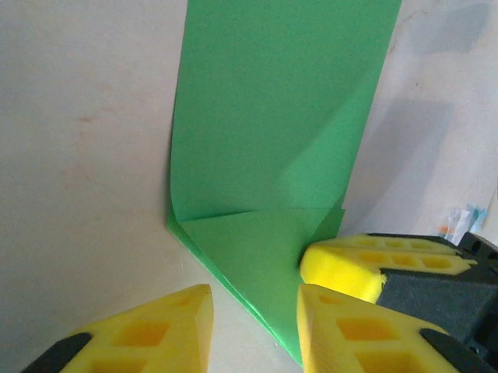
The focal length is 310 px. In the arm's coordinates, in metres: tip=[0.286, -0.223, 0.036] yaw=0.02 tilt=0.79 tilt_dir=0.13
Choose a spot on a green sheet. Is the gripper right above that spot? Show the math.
Green sheet: at (278, 77)
Spot straight below the gripper: (217, 274)
Offset right in the picture ≈ 0.029 m
Offset up in the picture ≈ 0.062 m
Picture right, in the arm's axes = (cos(yaw), sin(yaw)) = (cos(0.02), sin(0.02)) = (1.000, 0.020)
Picture up, in the arm's axes = (-sin(yaw), cos(yaw)) = (-0.020, 1.000)
Move = offset right × picture right + offset up × picture up = 0.029 × (1.000, 0.020) + 0.062 × (-0.020, 1.000) = (0.028, 0.063) m
New position = tip + move = (0.286, -0.223) + (0.028, 0.063) = (0.314, -0.160) m
Distance to move = √(0.028² + 0.063²) = 0.069 m
Lined up (within 0.02 m)? 0.069 ≥ 0.02, so no
